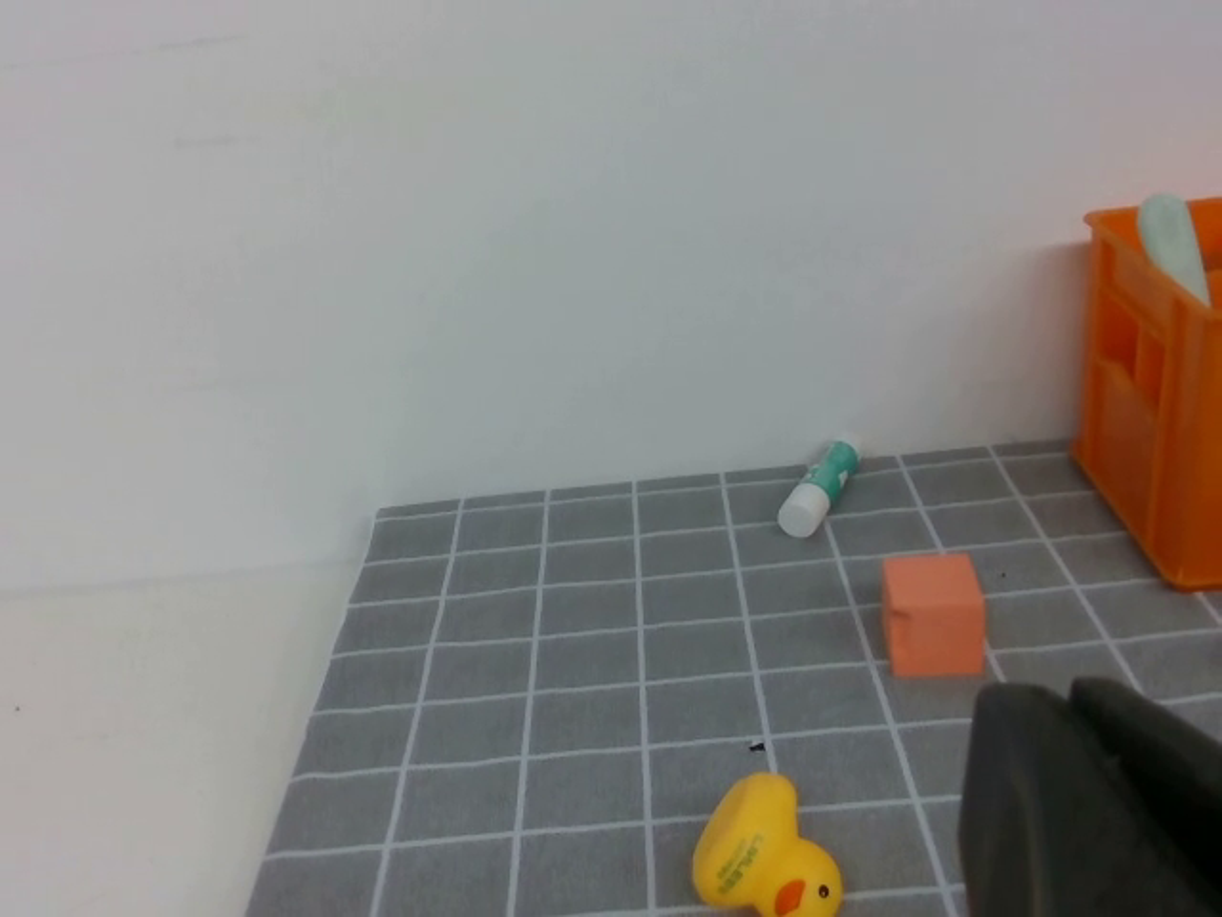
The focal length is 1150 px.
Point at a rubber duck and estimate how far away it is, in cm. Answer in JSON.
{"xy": [764, 853], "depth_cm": 37.1}
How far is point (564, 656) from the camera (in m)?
0.529
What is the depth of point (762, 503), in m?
0.625
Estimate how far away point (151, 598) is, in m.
0.669
